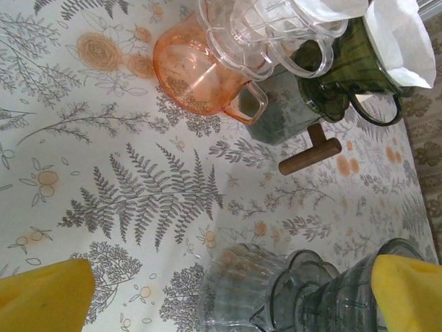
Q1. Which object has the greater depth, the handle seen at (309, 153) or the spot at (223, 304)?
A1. The handle seen at (309, 153).

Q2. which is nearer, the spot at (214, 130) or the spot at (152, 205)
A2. The nearer one is the spot at (152, 205).

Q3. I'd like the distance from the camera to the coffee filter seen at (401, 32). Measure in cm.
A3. About 27.7cm from the camera.

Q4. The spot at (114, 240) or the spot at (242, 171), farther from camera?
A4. The spot at (242, 171) is the farther one.

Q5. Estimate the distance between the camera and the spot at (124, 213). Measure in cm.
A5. Depth: 24.6cm.

